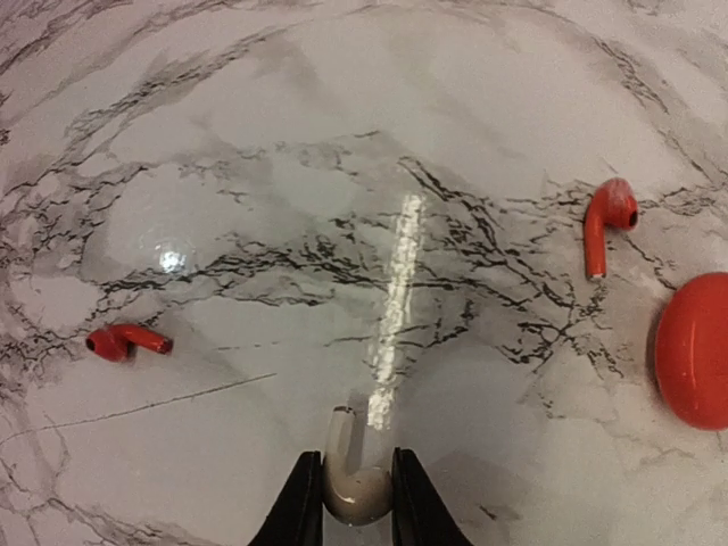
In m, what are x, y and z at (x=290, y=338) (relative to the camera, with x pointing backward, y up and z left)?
(-0.119, -0.021, 0.020)

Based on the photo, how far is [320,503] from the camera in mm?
86

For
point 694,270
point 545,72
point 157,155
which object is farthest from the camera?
point 157,155

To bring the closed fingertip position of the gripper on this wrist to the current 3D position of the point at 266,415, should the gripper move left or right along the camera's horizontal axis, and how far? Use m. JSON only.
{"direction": "left", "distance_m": 0.029}

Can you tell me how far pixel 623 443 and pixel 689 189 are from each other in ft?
0.303

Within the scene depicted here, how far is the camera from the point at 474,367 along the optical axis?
0.353 feet

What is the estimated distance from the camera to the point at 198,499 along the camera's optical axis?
0.112 m

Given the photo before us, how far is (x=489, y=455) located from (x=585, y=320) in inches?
1.95

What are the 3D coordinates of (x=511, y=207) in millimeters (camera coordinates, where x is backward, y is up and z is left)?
(-115, 20, -49)

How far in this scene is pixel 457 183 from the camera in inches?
4.72

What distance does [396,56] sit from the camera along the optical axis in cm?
13.4

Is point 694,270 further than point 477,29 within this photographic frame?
No

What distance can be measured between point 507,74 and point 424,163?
0.051 m

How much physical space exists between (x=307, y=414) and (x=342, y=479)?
0.032m

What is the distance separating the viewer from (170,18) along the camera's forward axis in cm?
16.6

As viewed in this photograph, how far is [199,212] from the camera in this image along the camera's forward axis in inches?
5.28

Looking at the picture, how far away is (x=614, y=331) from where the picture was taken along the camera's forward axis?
10.2 cm

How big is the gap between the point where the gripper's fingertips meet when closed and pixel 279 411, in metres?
0.033

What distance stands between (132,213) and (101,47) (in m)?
0.131

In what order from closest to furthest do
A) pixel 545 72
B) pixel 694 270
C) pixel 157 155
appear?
pixel 694 270 → pixel 545 72 → pixel 157 155

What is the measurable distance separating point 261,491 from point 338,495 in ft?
0.138

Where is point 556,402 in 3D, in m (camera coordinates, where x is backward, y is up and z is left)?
(-0.101, -0.039, -0.059)

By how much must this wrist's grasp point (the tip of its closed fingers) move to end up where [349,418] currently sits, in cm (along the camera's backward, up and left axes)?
(-1.6, 0.9, 0.3)

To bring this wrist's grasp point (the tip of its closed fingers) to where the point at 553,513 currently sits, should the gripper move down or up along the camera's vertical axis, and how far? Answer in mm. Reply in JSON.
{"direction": "down", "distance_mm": 22}

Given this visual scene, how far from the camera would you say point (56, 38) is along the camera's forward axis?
19.5 cm

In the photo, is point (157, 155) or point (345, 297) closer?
point (345, 297)

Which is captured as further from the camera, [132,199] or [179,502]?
[132,199]
